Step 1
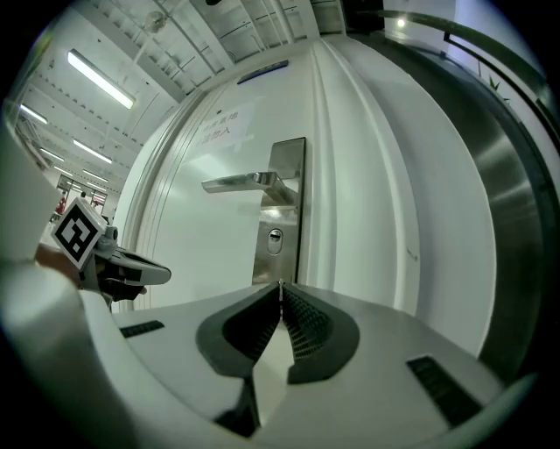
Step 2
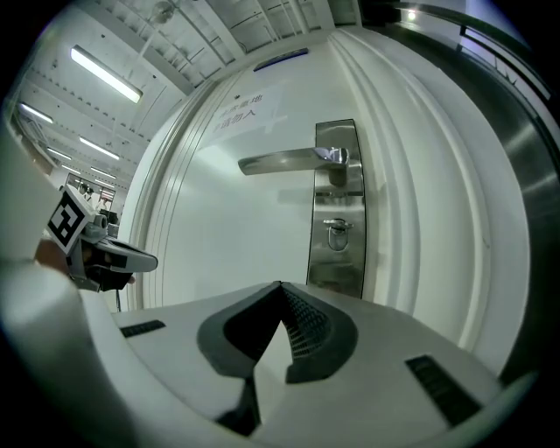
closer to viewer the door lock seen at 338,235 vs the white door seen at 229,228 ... the door lock
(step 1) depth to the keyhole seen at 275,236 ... 20.3 centimeters
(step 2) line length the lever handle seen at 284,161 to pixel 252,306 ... 14.2 centimeters
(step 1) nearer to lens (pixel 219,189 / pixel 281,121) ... pixel 219,189
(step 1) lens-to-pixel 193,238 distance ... 28.2 centimeters
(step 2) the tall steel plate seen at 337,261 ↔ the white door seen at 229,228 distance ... 19.5 centimeters
